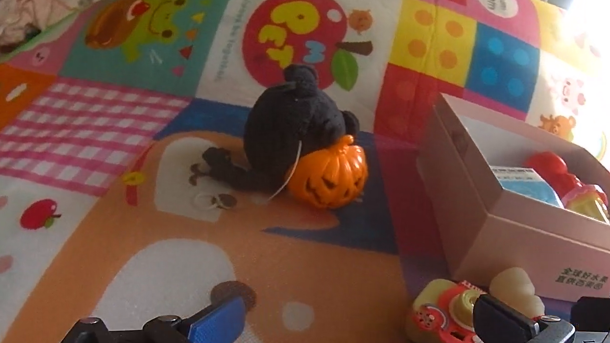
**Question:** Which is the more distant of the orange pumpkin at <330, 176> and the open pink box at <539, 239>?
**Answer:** the orange pumpkin

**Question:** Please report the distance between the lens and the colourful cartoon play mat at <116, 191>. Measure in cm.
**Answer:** 19.7 cm

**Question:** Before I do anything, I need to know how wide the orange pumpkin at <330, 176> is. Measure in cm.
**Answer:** 5.5 cm

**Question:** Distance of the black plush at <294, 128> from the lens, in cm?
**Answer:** 21.6 cm

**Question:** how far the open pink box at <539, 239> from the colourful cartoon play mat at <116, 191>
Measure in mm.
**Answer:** 267 mm

